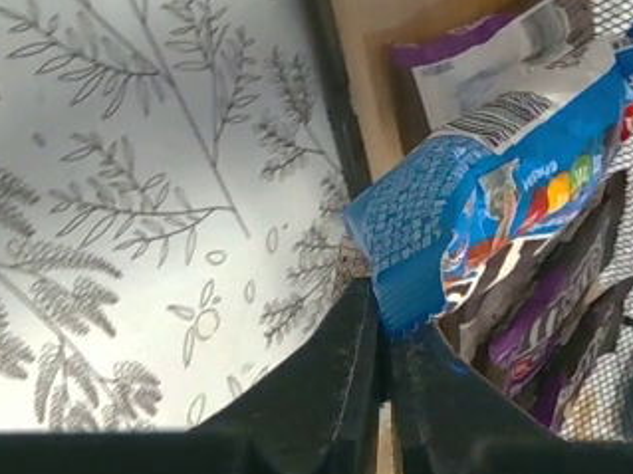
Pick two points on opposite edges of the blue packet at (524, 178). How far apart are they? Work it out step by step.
Actual size: about 2.9 cm
Endpoints: (474, 112), (561, 227)
Size in pixels = sqrt((561 - 474)^2 + (227 - 112)^2) = 144 px
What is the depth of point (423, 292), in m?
0.117
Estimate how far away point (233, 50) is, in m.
0.189
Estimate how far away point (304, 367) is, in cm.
10.0
